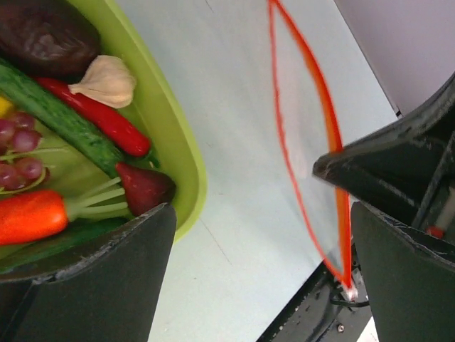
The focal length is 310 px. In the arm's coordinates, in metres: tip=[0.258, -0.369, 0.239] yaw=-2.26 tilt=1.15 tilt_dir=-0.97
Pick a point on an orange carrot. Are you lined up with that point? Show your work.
Orange carrot: pixel (25, 217)
Where the gripper would land if lowered vertically: (158, 224)
Error right in the picture ≈ -0.115 m
Error up in the picture ≈ 0.003 m
Picture right, in the arm's axes = (cos(yaw), sin(yaw)) = (cos(-2.26), sin(-2.26)) = (-0.636, -0.772)
Picture up, in the arm's axes = (-sin(yaw), cos(yaw)) = (0.772, -0.636)
Move = error right · picture right + error up · picture up = -0.115 · (-0.636, -0.772) + 0.003 · (0.772, -0.636) = (0.075, 0.087) m
New position = tip + move = (0.258, -0.369) + (0.075, 0.087) = (0.333, -0.282) m
Distance to move = √(0.075² + 0.087²) = 0.115 m
Lined up (within 0.02 m)? 0.115 ≥ 0.02, so no
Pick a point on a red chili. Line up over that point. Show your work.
Red chili: pixel (100, 114)
Where the gripper would land if lowered vertically: (158, 224)
Error right in the picture ≈ -0.068 m
Error up in the picture ≈ 0.105 m
Picture right, in the arm's axes = (cos(yaw), sin(yaw)) = (cos(-2.26), sin(-2.26)) = (-0.636, -0.772)
Picture up, in the arm's axes = (-sin(yaw), cos(yaw)) = (0.772, -0.636)
Move = error right · picture right + error up · picture up = -0.068 · (-0.636, -0.772) + 0.105 · (0.772, -0.636) = (0.124, -0.014) m
New position = tip + move = (0.258, -0.369) + (0.124, -0.014) = (0.382, -0.383) m
Distance to move = √(0.124² + (-0.014)²) = 0.125 m
Lined up already (within 0.02 m)? 0.125 ≥ 0.02, so no
